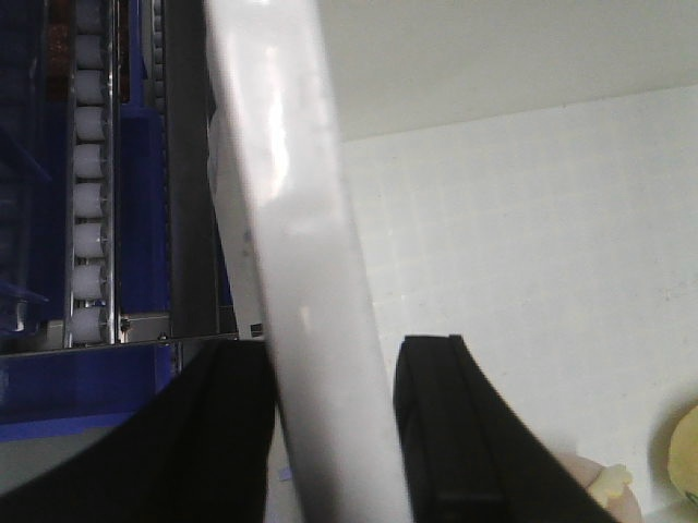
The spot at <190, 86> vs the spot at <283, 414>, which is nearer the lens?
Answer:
spot at <283, 414>
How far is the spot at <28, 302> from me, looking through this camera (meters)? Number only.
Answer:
0.397
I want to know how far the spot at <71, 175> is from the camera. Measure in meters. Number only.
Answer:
0.447
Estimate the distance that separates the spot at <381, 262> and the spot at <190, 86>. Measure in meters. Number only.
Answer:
0.198
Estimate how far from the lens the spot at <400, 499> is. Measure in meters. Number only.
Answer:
0.082
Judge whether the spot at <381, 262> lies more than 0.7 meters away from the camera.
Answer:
nope
